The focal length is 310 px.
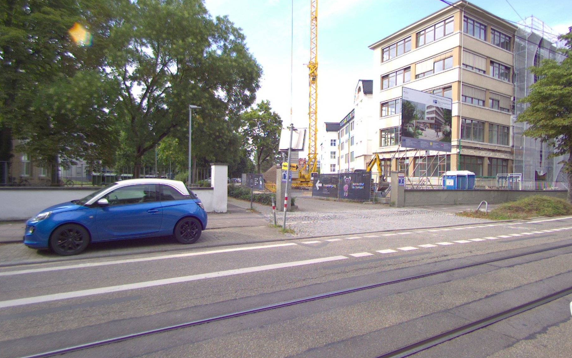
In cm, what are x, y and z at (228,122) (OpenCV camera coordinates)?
(-423, -399, 2268)

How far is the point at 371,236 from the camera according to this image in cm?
833

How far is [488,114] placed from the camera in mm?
39056

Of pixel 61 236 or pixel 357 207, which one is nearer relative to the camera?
pixel 61 236

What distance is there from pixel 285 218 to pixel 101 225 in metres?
6.06

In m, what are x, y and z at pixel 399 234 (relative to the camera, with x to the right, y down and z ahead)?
(3.21, 1.52, 8.79)

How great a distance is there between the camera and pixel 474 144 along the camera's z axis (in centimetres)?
3784

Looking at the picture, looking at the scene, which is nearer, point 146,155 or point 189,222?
point 189,222

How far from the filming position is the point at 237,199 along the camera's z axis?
17244 millimetres

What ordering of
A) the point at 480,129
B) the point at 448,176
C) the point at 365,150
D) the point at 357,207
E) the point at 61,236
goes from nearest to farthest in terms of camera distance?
the point at 61,236
the point at 357,207
the point at 448,176
the point at 480,129
the point at 365,150

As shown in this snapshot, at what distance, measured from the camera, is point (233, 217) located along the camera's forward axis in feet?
35.7

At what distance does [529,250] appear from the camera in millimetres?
6731

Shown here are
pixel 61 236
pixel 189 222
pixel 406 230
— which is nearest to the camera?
pixel 61 236

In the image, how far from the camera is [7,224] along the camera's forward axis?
28.0 feet

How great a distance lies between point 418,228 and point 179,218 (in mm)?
7467

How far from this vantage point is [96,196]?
253 inches

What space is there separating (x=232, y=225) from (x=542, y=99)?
66.0 feet

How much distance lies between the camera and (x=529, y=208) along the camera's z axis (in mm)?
16506

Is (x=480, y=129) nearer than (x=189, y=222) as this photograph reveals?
No

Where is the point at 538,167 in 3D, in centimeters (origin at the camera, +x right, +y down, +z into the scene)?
(3478, -158, 4269)

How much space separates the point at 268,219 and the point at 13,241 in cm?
643

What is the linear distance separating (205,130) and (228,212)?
6.94m

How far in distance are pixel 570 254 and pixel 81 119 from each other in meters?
18.6
